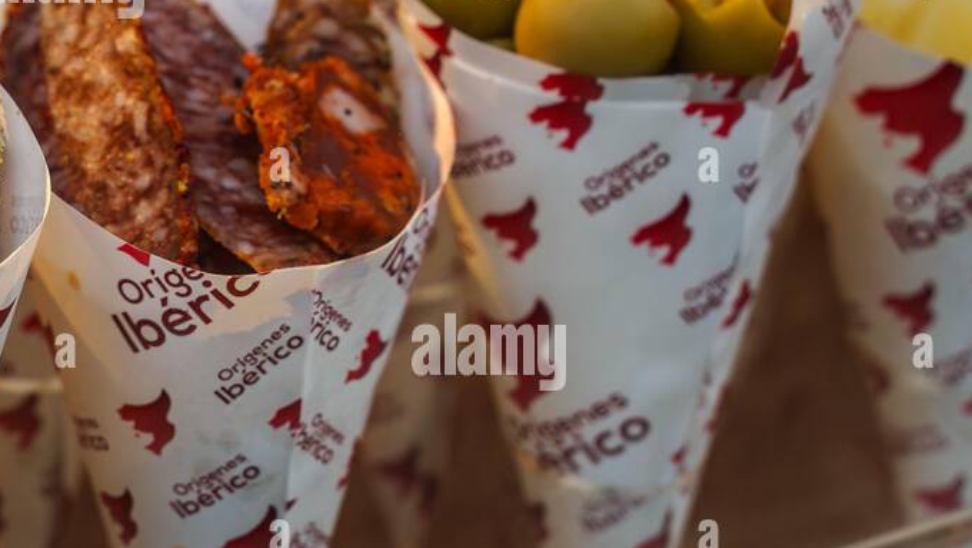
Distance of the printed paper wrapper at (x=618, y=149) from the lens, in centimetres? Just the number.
50.2
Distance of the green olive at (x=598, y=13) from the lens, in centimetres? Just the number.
50.9
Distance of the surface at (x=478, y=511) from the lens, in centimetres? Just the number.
63.7
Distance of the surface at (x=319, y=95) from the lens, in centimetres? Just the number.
49.2
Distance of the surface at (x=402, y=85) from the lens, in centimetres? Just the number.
51.4
